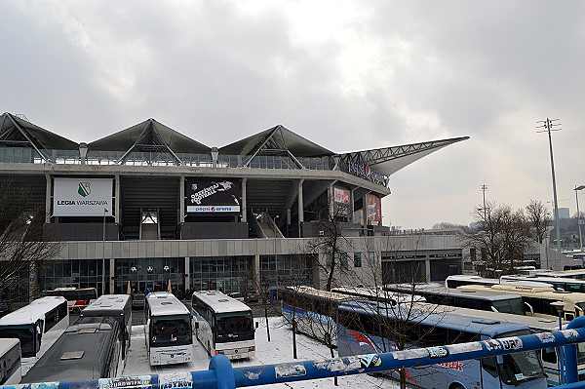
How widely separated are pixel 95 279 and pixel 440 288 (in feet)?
105

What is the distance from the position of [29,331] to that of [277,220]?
142 feet

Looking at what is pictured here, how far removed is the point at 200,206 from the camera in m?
47.8

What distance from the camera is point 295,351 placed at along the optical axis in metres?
19.3

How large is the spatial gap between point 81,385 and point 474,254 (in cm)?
6050

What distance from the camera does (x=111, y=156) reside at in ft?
151

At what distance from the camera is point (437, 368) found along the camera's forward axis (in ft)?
43.1

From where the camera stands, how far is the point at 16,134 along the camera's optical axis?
1949 inches

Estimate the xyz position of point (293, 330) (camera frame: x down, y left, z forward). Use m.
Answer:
(5.68, -0.06, 19.20)

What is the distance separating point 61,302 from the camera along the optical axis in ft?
78.0

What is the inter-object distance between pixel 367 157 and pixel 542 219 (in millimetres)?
37584

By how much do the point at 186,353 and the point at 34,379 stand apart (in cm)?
898

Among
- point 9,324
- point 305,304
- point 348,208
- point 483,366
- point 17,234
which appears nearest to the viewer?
point 483,366

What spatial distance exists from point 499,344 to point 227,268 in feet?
147

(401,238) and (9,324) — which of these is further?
(401,238)

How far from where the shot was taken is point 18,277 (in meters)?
26.6

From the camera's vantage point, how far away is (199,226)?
153 feet

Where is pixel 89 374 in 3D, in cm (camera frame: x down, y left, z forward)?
(395, 445, 1009)

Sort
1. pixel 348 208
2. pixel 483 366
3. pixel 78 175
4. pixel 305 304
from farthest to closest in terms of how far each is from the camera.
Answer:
pixel 348 208
pixel 78 175
pixel 305 304
pixel 483 366

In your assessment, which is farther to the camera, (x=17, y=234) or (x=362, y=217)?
(x=362, y=217)

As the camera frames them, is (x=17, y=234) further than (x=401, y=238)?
No

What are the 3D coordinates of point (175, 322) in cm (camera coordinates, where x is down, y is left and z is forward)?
(499, 455, 1803)

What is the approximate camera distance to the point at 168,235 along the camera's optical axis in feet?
185
